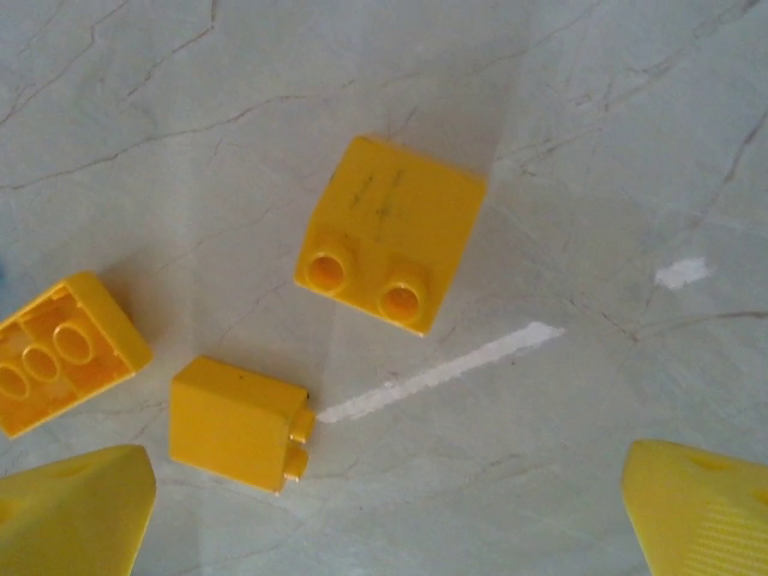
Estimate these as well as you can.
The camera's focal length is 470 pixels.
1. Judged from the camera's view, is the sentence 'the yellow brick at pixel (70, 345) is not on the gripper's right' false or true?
true
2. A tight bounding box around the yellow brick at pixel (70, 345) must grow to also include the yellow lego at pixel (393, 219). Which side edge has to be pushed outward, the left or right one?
right
